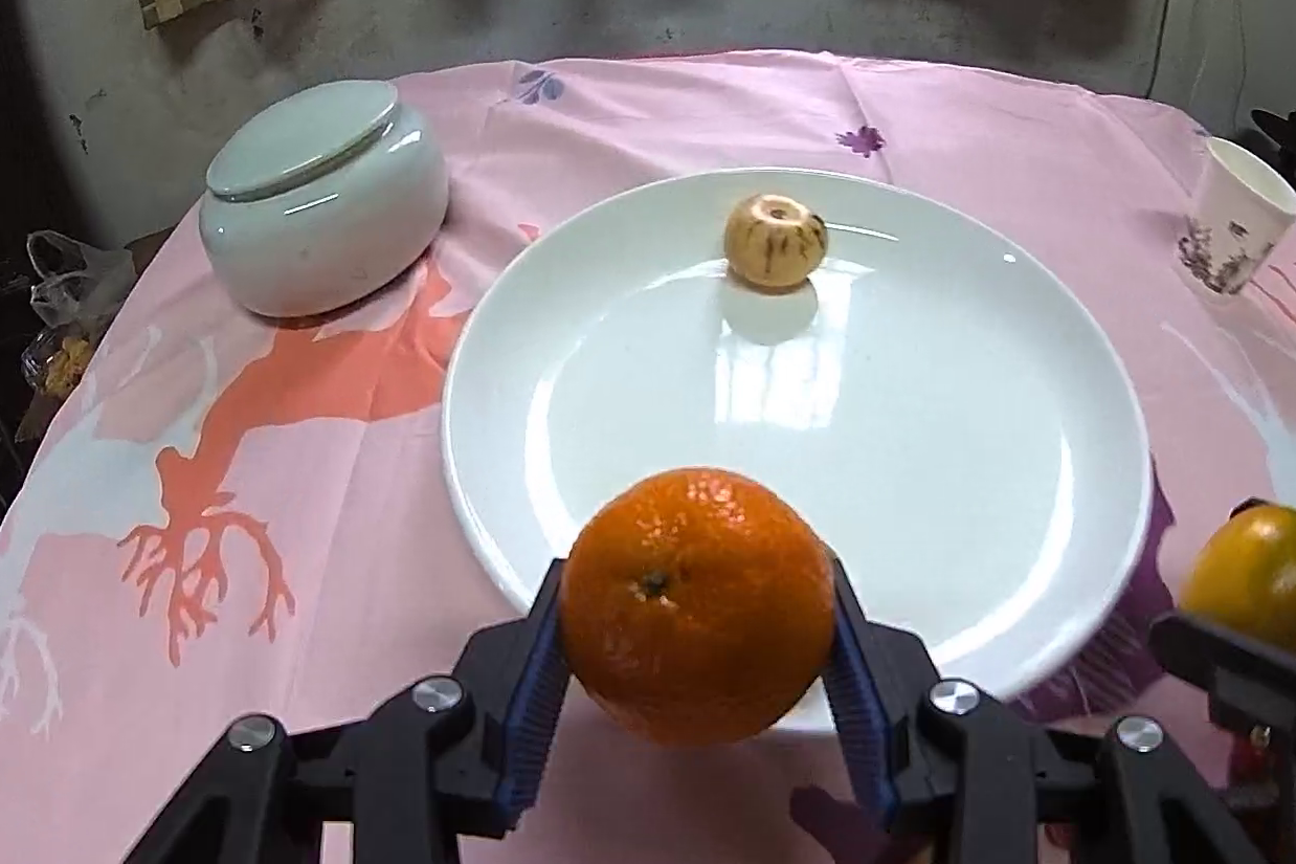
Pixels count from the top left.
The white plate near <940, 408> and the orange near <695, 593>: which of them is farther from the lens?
white plate
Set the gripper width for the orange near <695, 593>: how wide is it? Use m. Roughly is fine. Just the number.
0.04
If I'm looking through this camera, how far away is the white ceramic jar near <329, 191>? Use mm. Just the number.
243
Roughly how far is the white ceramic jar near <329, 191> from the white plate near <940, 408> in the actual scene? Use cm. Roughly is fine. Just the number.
28
